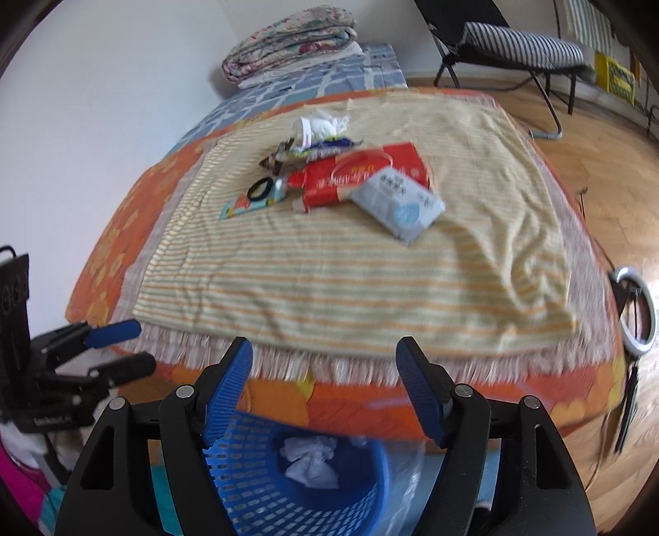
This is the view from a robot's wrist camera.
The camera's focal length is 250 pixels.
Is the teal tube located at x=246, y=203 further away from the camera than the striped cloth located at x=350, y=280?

Yes.

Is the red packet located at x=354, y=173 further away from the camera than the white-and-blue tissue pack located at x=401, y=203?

Yes.

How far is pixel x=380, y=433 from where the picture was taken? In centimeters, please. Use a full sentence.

The range from the camera to pixel x=380, y=433 is 15.2 cm.

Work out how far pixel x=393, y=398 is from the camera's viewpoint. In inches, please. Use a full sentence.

Pixel x=393, y=398 has a depth from the camera of 6.4 in.

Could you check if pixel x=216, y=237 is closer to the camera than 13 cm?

No.

